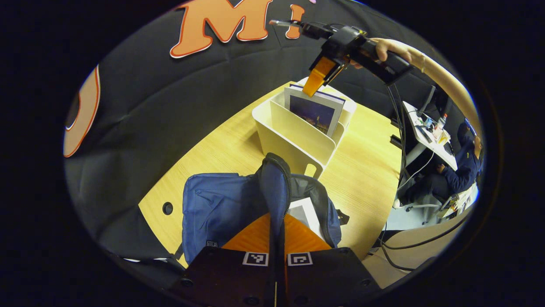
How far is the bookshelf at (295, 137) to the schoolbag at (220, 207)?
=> 326mm
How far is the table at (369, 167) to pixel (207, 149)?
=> 649mm
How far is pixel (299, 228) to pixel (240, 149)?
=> 457mm
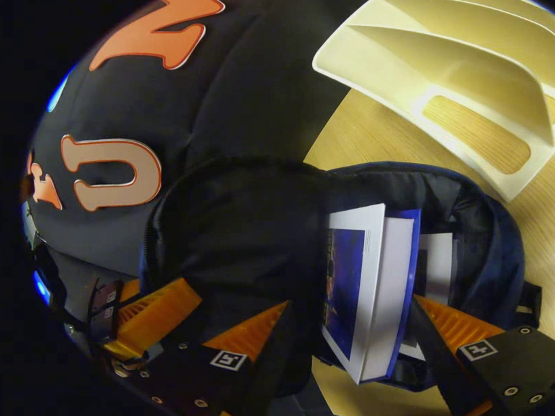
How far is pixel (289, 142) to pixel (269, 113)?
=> 95mm
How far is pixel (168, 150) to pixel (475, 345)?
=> 556mm
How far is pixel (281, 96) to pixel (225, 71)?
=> 141mm
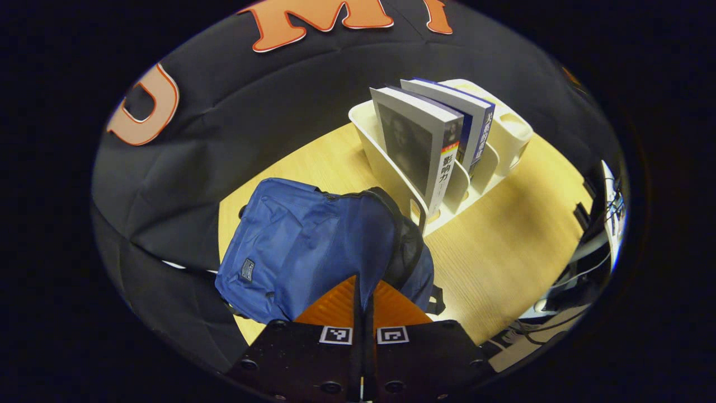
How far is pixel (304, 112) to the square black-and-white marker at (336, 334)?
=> 552mm
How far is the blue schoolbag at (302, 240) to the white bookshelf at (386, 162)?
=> 210mm
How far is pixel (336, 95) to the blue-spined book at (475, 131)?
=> 415mm
